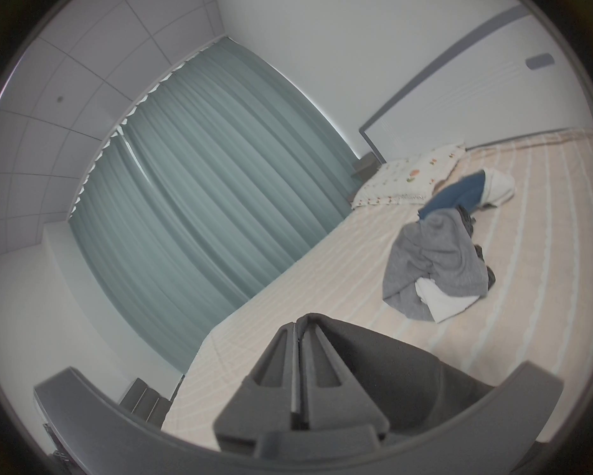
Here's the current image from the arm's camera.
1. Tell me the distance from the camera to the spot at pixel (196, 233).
136.9 centimeters
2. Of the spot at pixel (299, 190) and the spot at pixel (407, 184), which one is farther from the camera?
the spot at pixel (299, 190)
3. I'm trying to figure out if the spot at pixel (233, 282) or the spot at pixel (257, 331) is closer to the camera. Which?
the spot at pixel (257, 331)
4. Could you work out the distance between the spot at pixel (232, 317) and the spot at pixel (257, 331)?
53.1 centimeters
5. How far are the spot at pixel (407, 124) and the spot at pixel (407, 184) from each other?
44.6 centimeters
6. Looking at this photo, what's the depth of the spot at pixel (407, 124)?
71.5 centimeters
